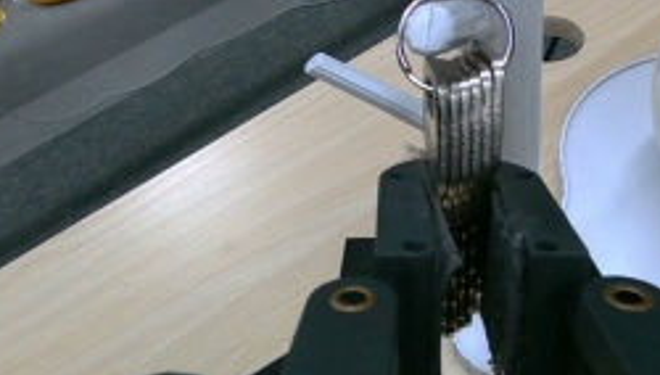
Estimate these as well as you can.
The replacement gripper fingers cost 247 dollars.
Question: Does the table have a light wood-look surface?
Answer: Yes, it does.

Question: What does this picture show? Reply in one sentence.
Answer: A black gripper holds a bunch of metal keys whose ring is around a pale peg on a stand, above a light wood-look table.

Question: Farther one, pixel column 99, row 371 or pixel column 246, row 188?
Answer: Pixel column 246, row 188

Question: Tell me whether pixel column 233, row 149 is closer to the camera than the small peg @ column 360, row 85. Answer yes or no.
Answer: No

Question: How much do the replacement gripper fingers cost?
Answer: 247 dollars

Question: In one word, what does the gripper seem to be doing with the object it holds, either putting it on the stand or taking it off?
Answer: Hanging

